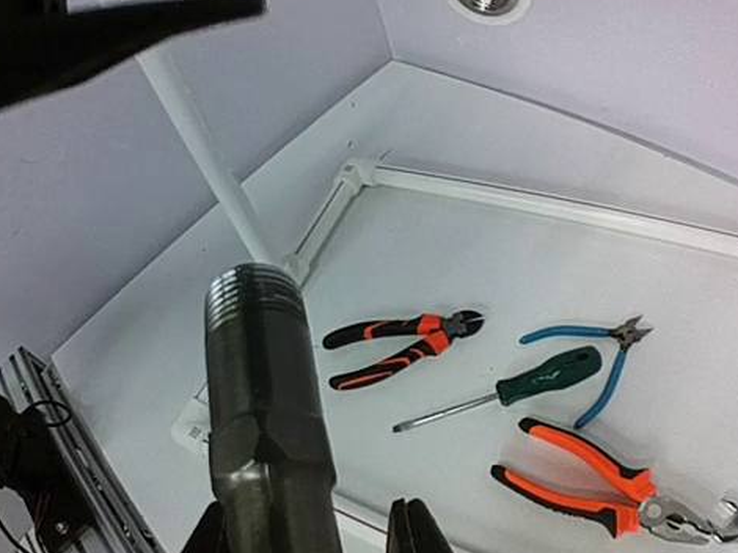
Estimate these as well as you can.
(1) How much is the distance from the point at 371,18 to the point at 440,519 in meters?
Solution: 0.725
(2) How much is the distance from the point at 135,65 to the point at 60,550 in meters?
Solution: 0.564
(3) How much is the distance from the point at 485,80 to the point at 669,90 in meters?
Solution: 0.289
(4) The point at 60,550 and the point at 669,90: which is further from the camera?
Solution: point at 669,90
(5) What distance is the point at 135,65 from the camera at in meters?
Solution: 0.573
